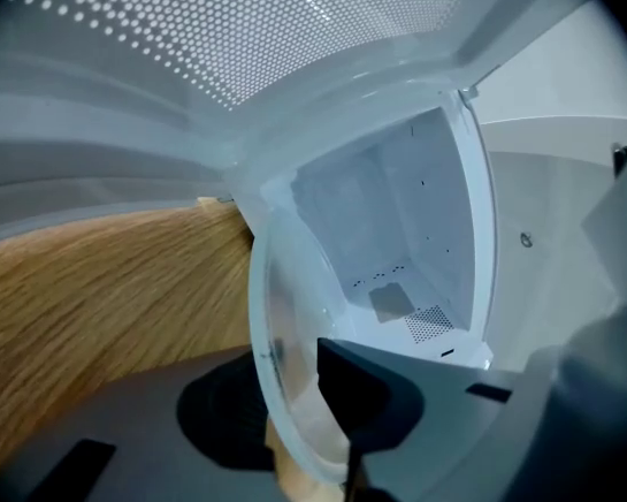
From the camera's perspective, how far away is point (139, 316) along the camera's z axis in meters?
0.056

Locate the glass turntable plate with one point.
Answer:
(284, 337)

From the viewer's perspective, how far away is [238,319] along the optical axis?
12.2cm

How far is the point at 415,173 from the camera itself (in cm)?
23.7

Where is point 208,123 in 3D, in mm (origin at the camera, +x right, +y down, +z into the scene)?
(-44, -56, 57)

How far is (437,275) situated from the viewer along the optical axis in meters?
0.280

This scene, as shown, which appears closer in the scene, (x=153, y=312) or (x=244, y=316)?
(x=153, y=312)

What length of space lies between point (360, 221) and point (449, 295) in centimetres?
22.3

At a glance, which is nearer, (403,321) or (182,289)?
(182,289)

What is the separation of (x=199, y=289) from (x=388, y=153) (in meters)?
0.328

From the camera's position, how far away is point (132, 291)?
0.185 feet

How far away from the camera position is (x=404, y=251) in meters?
0.389

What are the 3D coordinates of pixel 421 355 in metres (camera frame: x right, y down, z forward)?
(0.155, 0.144, 0.205)

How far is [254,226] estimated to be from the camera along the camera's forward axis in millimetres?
151

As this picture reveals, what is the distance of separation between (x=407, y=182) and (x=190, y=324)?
0.343 m

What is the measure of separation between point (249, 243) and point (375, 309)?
263 millimetres

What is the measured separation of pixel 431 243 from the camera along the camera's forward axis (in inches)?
11.28

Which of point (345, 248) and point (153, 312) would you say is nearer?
point (153, 312)
